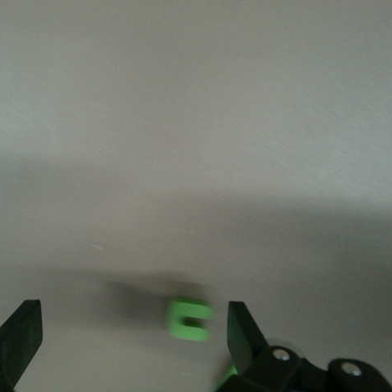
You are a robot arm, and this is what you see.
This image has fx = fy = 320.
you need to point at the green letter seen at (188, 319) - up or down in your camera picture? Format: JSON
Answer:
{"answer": "down"}
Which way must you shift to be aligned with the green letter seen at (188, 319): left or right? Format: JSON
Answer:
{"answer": "right"}
